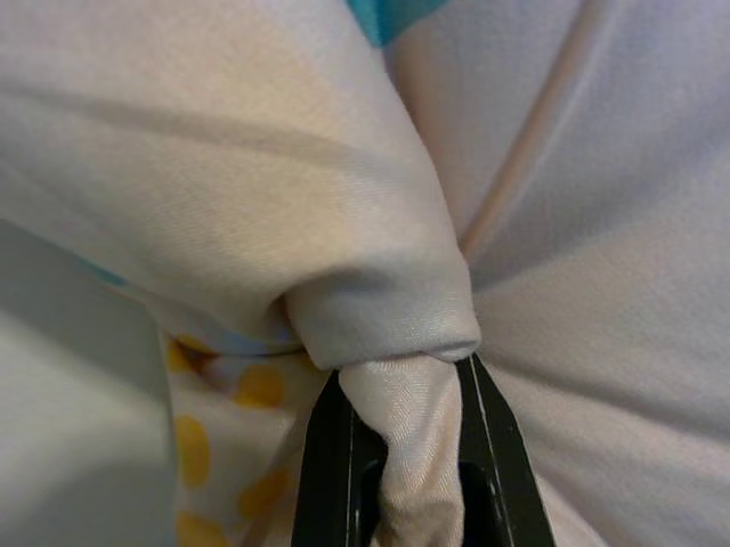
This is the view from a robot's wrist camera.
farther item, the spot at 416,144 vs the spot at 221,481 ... The spot at 221,481
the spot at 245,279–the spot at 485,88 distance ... 4.4 centimeters
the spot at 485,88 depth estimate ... 6.8 centimeters
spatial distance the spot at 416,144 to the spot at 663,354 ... 5.9 centimeters
